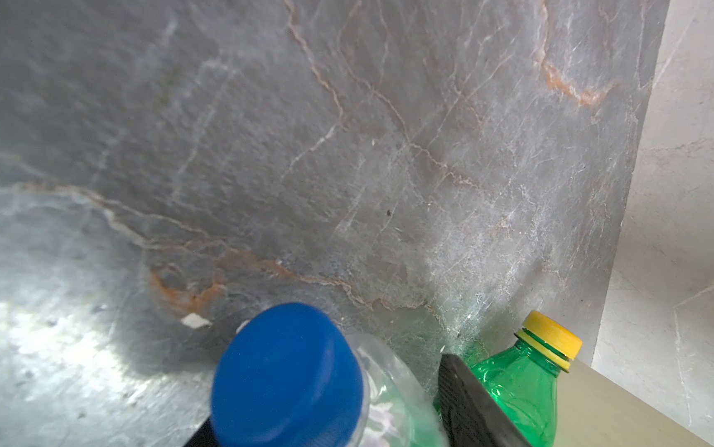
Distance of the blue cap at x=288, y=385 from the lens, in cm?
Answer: Approximately 5.7 centimetres.
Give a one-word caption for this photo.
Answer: Bottles
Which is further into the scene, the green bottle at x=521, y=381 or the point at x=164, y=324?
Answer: The green bottle at x=521, y=381.
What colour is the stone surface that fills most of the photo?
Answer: Grey with brownish and white veins
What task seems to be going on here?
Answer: A gripper seems to be handling plastic bottles on a stone surface.
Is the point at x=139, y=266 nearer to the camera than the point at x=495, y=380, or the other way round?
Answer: The point at x=139, y=266.
